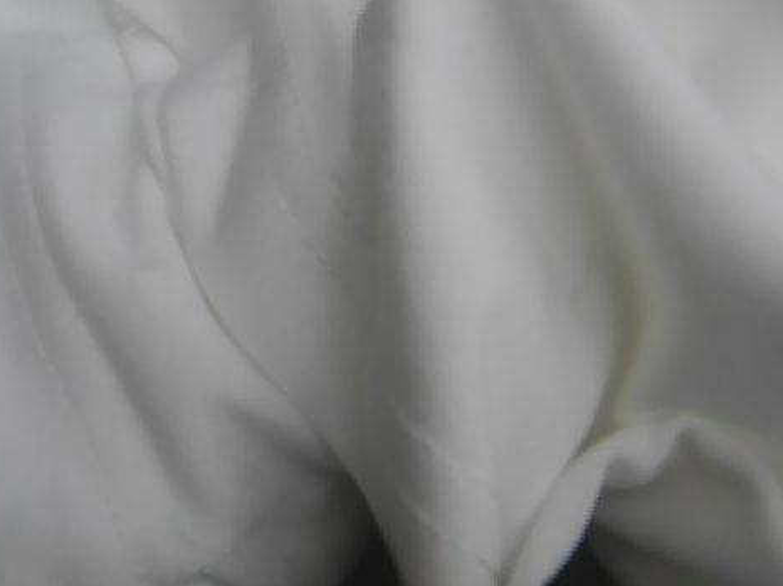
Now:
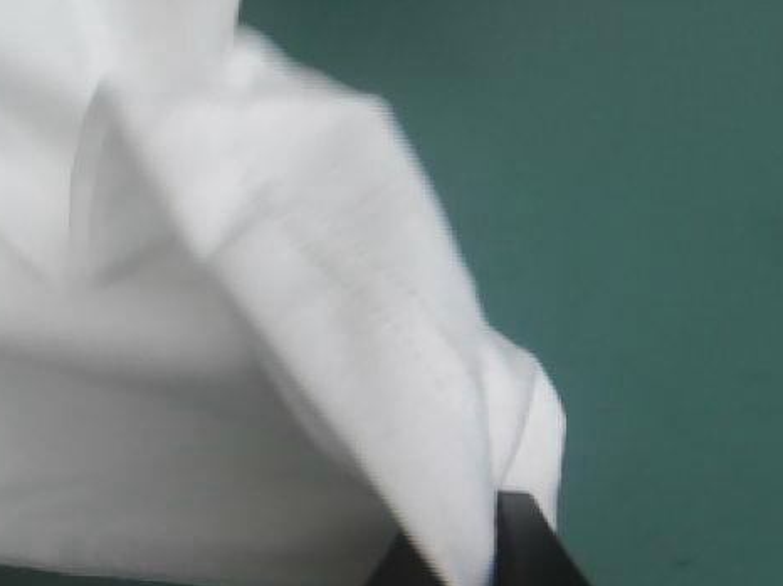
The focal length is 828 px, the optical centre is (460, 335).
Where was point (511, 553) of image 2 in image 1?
on the gripper
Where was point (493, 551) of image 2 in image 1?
on the gripper
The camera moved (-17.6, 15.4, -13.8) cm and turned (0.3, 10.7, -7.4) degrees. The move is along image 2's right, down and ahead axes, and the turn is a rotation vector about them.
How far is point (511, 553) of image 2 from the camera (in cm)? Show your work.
In image 1: it moves with the camera, so can't triangulate
Estimated depth ≈ 9.8 cm
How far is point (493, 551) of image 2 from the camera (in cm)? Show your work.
In image 1: it moves with the camera, so can't triangulate
Estimated depth ≈ 10.2 cm
